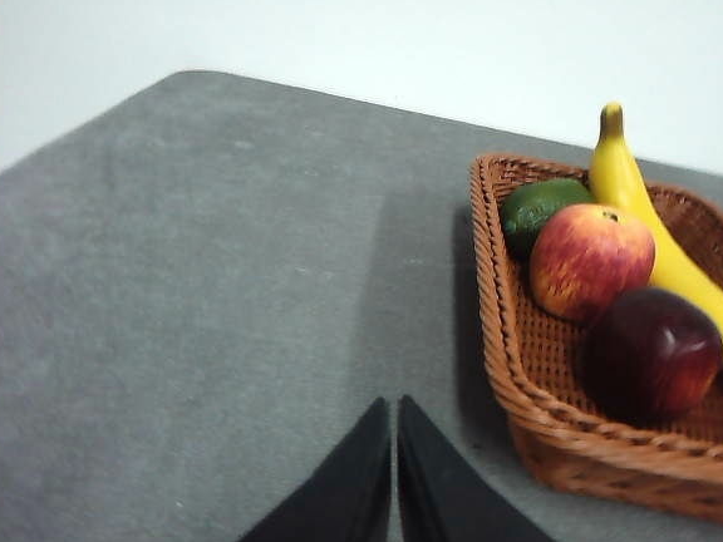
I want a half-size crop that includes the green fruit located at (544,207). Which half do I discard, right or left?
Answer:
left
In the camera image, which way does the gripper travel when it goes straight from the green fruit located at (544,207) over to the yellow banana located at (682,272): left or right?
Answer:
right
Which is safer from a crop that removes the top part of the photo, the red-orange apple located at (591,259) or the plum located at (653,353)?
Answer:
the plum
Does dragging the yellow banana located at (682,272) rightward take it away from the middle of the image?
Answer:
yes
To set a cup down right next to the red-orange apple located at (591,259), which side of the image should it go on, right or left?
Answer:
right
